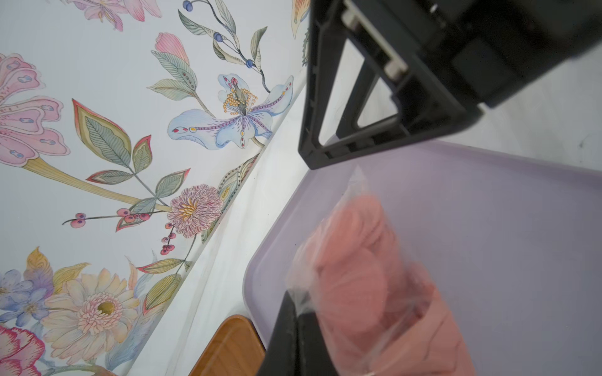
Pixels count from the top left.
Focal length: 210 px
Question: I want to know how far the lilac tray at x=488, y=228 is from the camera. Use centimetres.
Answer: I'd say 13.8 cm.

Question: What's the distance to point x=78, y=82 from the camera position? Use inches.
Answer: It's about 9.7 in away.

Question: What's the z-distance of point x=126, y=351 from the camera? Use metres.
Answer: About 0.352 m.

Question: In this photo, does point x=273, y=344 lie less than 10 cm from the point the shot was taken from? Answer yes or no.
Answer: Yes.

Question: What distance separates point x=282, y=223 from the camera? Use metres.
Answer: About 0.251 m.

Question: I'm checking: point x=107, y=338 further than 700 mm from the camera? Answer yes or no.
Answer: No.

